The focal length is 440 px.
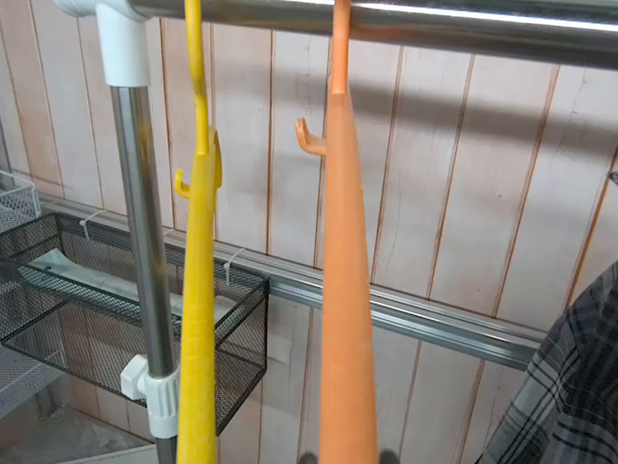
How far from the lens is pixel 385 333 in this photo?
1.813 ft

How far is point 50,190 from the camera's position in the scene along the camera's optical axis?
67.6cm

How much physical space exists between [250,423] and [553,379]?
507 mm

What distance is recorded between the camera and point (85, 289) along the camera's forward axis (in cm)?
51.5

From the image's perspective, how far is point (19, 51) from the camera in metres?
0.609

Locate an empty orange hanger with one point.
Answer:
(343, 283)

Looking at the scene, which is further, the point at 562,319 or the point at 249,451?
the point at 249,451

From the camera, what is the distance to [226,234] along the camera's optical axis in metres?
0.602

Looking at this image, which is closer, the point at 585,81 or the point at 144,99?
the point at 144,99

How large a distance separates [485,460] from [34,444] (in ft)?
2.456

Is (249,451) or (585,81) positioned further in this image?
(249,451)

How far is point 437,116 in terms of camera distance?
43.1 centimetres

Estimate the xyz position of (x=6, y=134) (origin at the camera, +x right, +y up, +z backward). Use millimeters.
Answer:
(-427, 130, -671)

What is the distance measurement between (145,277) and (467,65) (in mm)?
329

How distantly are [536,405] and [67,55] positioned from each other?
641 millimetres

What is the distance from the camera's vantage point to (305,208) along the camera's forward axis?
1.771 ft

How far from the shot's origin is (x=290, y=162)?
0.526m

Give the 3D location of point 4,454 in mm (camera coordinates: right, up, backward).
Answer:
(-486, -337, -764)
